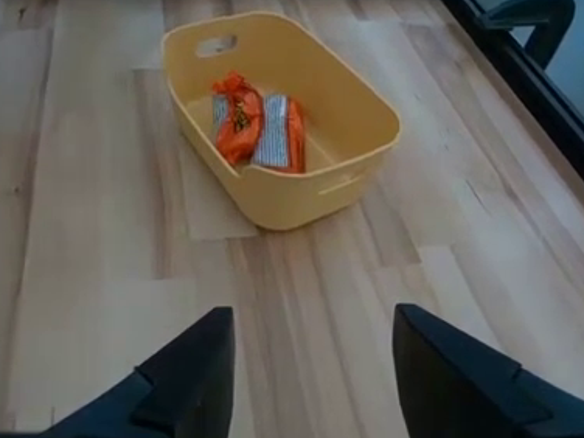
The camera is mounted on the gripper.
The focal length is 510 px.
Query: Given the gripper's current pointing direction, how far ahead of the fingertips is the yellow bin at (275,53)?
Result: 11.4 in
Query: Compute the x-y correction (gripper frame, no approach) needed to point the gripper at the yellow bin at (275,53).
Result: right by 0.2 in and up by 2.1 in
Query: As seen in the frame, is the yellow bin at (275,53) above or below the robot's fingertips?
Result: above
